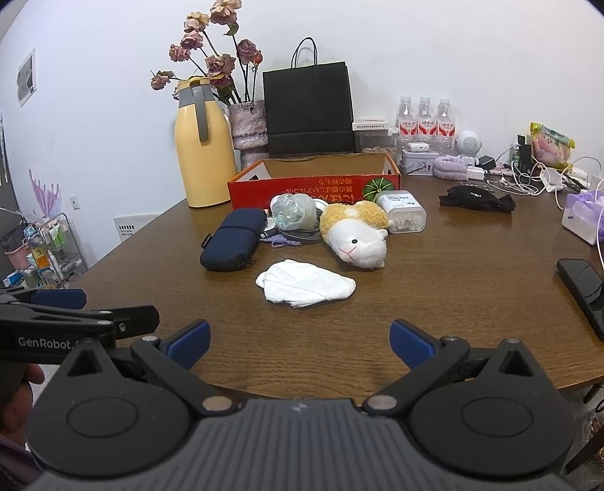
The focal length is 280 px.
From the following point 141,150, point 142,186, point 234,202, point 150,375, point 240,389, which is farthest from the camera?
point 142,186

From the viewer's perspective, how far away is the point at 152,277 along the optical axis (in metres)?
0.39

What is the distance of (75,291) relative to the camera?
0.19 metres

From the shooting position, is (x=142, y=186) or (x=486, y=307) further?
(x=142, y=186)

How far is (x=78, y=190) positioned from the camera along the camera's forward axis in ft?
4.10

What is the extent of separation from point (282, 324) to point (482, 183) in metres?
0.64

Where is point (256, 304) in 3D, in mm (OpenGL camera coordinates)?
(-51, -56, -312)

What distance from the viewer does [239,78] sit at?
0.74 metres

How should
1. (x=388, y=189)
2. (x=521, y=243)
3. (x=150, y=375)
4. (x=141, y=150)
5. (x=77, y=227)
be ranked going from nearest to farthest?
(x=150, y=375), (x=521, y=243), (x=388, y=189), (x=141, y=150), (x=77, y=227)

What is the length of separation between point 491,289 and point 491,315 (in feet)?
0.15

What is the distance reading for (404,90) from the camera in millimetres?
717

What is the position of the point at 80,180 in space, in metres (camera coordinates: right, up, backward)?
(-1.268, 0.425, -1.208)

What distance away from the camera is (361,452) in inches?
1.63

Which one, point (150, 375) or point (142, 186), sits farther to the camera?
point (142, 186)

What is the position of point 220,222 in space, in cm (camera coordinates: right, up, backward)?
(-16.3, 6.4, -54.6)

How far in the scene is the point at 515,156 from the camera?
0.68 meters

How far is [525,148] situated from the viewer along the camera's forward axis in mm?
644

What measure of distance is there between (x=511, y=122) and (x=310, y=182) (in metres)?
0.74

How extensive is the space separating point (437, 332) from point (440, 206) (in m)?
0.34

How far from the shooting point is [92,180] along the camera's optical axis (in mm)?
1186

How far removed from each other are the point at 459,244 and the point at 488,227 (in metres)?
0.10

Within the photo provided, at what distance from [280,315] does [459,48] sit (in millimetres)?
908

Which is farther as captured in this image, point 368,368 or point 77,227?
point 77,227
